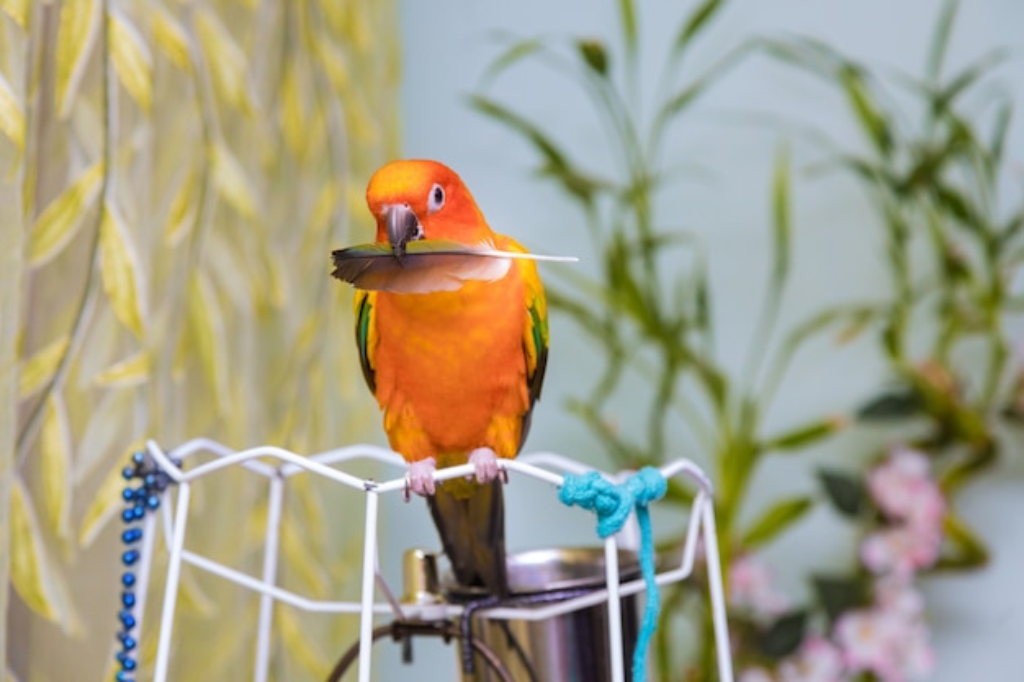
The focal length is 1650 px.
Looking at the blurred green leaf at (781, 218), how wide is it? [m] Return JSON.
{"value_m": 0.012}
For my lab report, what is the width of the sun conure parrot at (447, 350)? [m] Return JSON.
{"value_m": 0.075}
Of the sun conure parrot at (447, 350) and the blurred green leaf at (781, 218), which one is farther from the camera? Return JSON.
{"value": "blurred green leaf"}
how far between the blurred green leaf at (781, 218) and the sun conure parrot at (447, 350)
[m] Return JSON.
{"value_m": 0.515}
